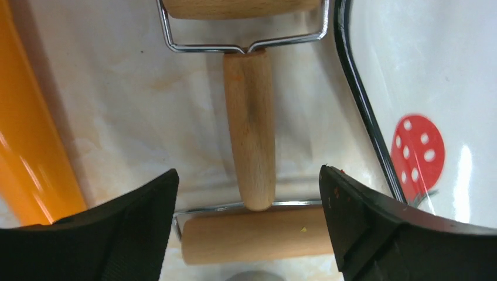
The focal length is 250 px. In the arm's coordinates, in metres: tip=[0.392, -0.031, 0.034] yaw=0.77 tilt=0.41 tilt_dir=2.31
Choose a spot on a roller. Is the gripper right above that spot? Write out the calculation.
Roller: at (251, 146)
Going straight down, the gripper lands at: (252, 173)
Error right in the image ≈ -0.001 m
Error up in the image ≈ 0.022 m
Image right, in the arm's axes = (cos(yaw), sin(yaw)) = (cos(0.77), sin(0.77)) = (0.718, 0.696)
Image up, in the arm's axes = (-sin(yaw), cos(yaw)) = (-0.696, 0.718)
Move = error right × image right + error up × image up = -0.001 × (0.718, 0.696) + 0.022 × (-0.696, 0.718) = (-0.016, 0.015) m
Goal = tip + move = (0.392, -0.031) + (-0.016, 0.015) = (0.376, -0.016) m
Distance to move = √((-0.016)² + 0.015²) = 0.022 m
Lined up (within 0.02 m)? 0.022 ≥ 0.02, so no
